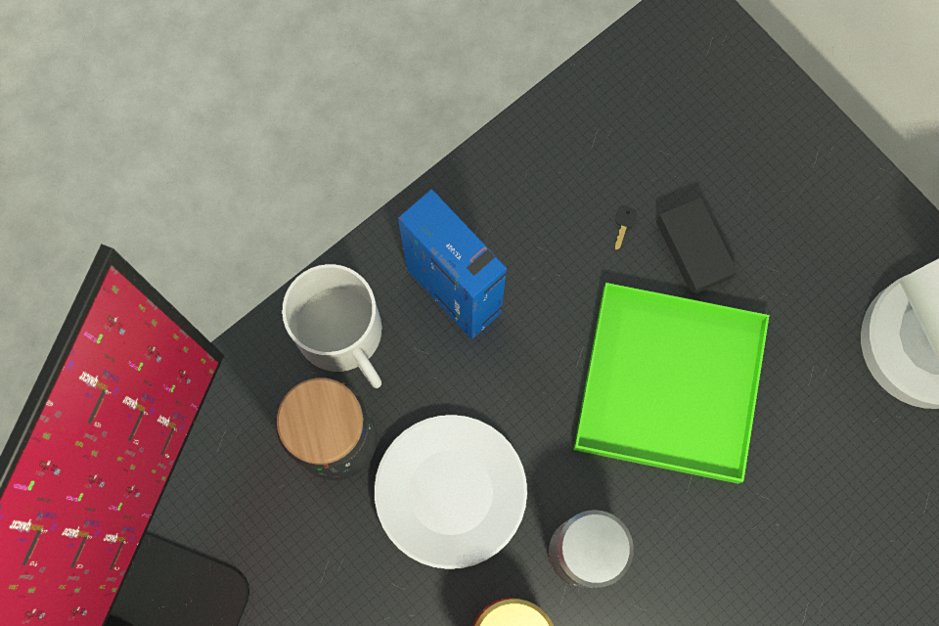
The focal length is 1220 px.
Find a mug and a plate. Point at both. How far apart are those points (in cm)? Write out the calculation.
Mug: pixel (334, 319), depth: about 121.8 cm
Plate: pixel (450, 491), depth: about 118.1 cm
Difference in the image plane: about 20.3 cm
Depth difference = 121.8 - 118.1 = 3.7 cm
Distance = sqrt(difference in the image plane^2 + depth difference^2) = sqrt(20.3^2 + 3.7^2) = 20.6 cm
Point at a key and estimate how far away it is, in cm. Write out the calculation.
Position in the image: (624, 223)
Edges: (615, 248), (628, 209)
Apparent size = sqrt((628 - 615)^2 + (248 - 209)^2) = 41 px
True size: about 4.3 cm
Distance = focal length * true size / apparent size = 1220 * 4.3 / 41 = 128.0 cm
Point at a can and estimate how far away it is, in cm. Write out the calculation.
Position in the image: (591, 550)
Edges: (549, 548), (633, 548)
Apparent size = 633 - 549 = 84 px
True size: about 7.7 cm
Distance = focal length * true size / apparent size = 1220 * 7.7 / 84 = 111.8 cm
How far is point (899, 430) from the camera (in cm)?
120.0
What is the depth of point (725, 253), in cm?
121.2
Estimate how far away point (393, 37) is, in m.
2.265
